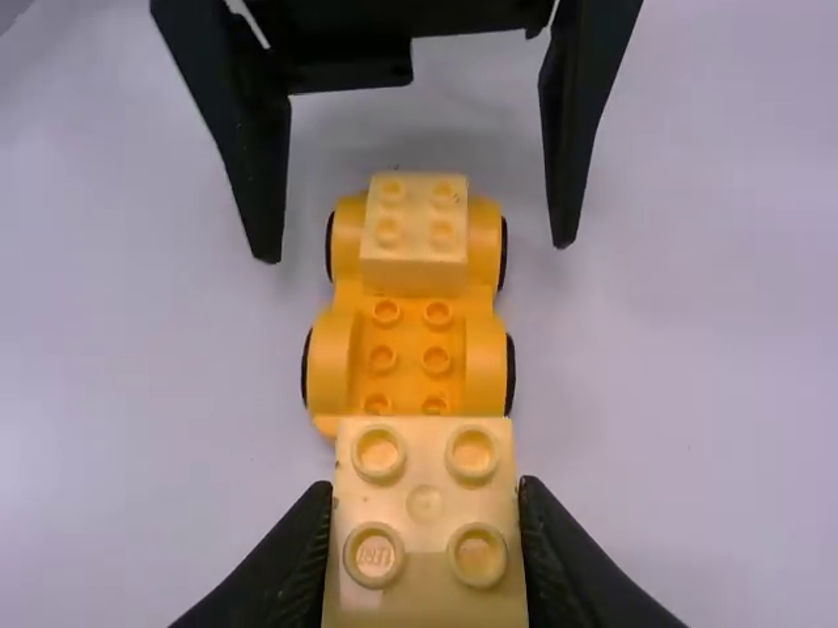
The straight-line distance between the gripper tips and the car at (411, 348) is 2.5 inches.
